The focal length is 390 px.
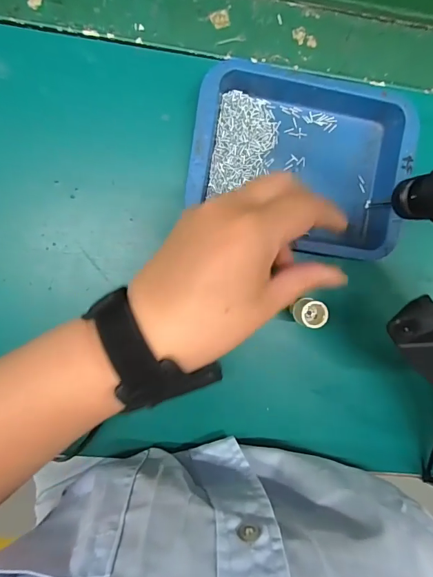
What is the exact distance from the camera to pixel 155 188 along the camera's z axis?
285mm

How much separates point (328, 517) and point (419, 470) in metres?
0.15

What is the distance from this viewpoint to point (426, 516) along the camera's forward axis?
0.24 m

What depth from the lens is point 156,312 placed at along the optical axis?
0.19 metres

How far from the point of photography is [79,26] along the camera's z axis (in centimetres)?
26.8

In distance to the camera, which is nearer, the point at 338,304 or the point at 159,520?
the point at 159,520

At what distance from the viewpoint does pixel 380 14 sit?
0.991ft

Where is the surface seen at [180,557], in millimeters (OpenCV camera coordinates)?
(-17, 124, 178)

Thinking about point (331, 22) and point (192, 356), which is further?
point (331, 22)

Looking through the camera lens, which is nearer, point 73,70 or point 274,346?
point 73,70

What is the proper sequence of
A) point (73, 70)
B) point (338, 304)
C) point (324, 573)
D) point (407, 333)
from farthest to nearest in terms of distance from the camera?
point (338, 304) > point (73, 70) > point (407, 333) > point (324, 573)

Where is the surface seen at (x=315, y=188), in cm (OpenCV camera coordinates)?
(7.5, -7.7, 29.4)

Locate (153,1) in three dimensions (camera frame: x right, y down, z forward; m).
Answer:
(-0.045, -0.204, 0.274)

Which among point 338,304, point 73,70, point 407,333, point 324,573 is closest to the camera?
point 324,573

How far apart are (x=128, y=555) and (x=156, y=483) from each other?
0.04 meters

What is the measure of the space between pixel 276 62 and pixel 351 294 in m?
0.19

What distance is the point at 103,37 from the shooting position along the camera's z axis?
27.1 centimetres

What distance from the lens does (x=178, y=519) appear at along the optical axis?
196 mm

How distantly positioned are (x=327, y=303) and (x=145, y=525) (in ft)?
0.70

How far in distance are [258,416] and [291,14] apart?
311mm

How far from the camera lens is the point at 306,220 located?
0.644 feet

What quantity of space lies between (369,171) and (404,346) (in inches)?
6.14

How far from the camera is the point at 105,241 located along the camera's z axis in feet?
0.93
